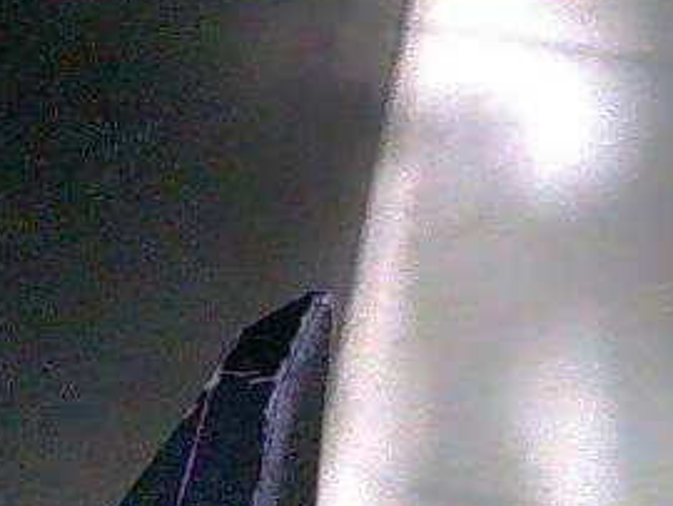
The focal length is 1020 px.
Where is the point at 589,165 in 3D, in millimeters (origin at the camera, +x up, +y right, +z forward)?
(52, 150, 594)

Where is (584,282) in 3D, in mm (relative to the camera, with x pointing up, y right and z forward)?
(-17, 149, 602)

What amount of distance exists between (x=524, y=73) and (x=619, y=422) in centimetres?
21.6

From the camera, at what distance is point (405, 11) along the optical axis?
0.594m

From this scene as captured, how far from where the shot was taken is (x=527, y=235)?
0.606 meters

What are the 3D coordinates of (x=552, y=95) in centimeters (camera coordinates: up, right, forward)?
(9.4, 12.9, 59.5)

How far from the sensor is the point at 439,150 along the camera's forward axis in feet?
2.007

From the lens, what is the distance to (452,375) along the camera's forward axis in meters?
0.623

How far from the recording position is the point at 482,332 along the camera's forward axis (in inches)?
24.31

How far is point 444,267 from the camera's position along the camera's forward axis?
0.618 metres

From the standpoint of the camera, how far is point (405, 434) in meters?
0.629

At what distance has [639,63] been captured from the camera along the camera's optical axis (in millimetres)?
582

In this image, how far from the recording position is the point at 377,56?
555mm
